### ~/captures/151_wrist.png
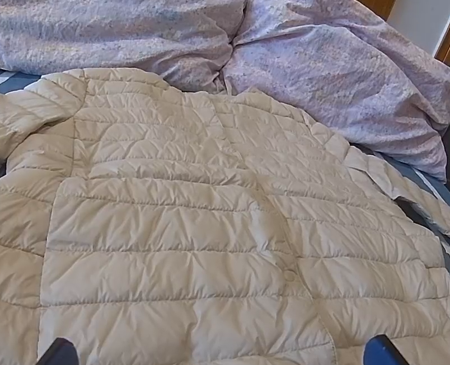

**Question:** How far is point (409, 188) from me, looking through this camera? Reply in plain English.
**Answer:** The camera is separated from point (409, 188) by 0.574 metres.

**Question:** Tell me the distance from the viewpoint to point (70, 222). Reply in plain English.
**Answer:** The camera sees point (70, 222) at a depth of 0.248 metres.

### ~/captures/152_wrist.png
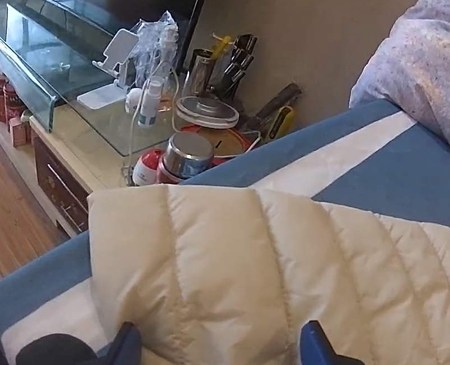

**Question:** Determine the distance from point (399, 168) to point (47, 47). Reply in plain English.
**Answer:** In the real scene, point (399, 168) and point (47, 47) are separated by 1.000 metres, point to point.

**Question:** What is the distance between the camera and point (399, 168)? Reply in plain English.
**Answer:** Seen from the camera, point (399, 168) lies at a depth of 0.305 metres.

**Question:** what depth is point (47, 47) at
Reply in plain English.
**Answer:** The camera sees point (47, 47) at a depth of 0.893 metres.

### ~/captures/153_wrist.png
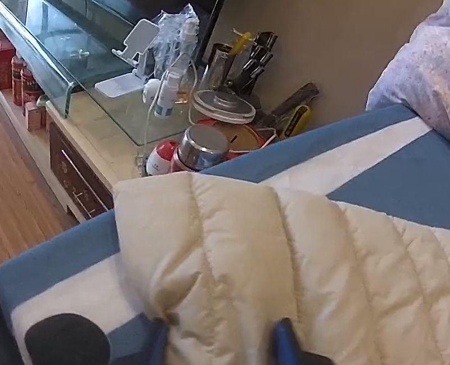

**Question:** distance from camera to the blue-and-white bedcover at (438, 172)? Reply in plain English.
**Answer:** Judging by eye, the blue-and-white bedcover at (438, 172) is 0.335 metres from the camera.

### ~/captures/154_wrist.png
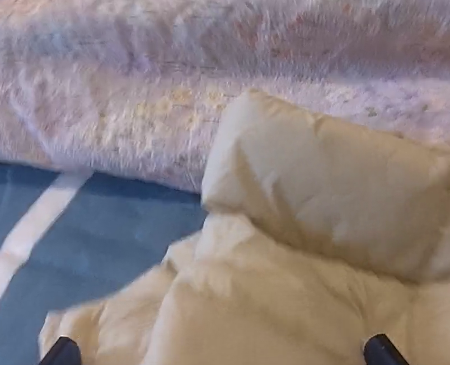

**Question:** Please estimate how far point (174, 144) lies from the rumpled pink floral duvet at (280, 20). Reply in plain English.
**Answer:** Going straight from point (174, 144) to the rumpled pink floral duvet at (280, 20) covers 0.084 metres.

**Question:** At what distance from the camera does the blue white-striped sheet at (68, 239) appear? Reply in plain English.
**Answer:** The range from the camera to the blue white-striped sheet at (68, 239) is 0.187 metres.

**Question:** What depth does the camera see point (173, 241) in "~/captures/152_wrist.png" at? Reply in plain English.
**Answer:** Judging by eye, point (173, 241) in "~/captures/152_wrist.png" is 0.136 metres from the camera.

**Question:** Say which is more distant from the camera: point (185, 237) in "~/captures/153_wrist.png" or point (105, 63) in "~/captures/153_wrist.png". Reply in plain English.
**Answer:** Comparing point (105, 63) in "~/captures/153_wrist.png" and point (185, 237) in "~/captures/153_wrist.png", the more distant object is point (105, 63) in "~/captures/153_wrist.png".

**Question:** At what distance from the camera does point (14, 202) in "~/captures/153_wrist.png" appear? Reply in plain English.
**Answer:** Judging by eye, point (14, 202) in "~/captures/153_wrist.png" is 0.985 metres from the camera.

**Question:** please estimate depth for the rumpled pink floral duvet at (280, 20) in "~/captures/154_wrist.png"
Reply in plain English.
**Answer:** The depth of the rumpled pink floral duvet at (280, 20) in "~/captures/154_wrist.png" is 0.156 metres.

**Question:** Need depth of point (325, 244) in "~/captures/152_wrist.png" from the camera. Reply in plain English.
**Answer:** The camera sees point (325, 244) in "~/captures/152_wrist.png" at a depth of 0.160 metres.

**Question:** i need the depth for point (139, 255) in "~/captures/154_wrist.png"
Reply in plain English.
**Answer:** Measured from the camera, point (139, 255) in "~/captures/154_wrist.png" is 0.175 metres away.

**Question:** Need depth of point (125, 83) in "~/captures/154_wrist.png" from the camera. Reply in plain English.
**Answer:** The distance from the camera to point (125, 83) in "~/captures/154_wrist.png" is 0.188 metres.

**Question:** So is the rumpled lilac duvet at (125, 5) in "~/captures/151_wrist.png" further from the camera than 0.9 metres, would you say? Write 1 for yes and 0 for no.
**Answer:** 0

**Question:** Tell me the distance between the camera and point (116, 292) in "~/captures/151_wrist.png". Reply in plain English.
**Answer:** The camera is separated from point (116, 292) in "~/captures/151_wrist.png" by 0.217 metres.

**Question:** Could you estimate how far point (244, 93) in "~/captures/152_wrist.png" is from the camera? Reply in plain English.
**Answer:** Seen from the camera, point (244, 93) in "~/captures/152_wrist.png" lies at a depth of 0.849 metres.

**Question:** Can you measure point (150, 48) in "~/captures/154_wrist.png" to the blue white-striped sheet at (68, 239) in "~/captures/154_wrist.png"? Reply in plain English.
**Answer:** From point (150, 48) in "~/captures/154_wrist.png" to the blue white-striped sheet at (68, 239) in "~/captures/154_wrist.png" it is 0.119 metres.

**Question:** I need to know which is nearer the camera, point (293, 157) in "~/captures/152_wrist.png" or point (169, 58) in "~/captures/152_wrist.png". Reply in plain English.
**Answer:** For point (293, 157) in "~/captures/152_wrist.png" versus point (169, 58) in "~/captures/152_wrist.png", closer to the camera is point (293, 157) in "~/captures/152_wrist.png".

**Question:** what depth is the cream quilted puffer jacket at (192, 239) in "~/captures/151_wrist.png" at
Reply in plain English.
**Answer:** From the lens, the cream quilted puffer jacket at (192, 239) in "~/captures/151_wrist.png" is about 0.274 metres away.

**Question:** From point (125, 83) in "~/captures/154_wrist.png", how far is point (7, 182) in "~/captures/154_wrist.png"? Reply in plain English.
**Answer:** The straight-line distance between point (125, 83) in "~/captures/154_wrist.png" and point (7, 182) in "~/captures/154_wrist.png" is 0.137 metres.

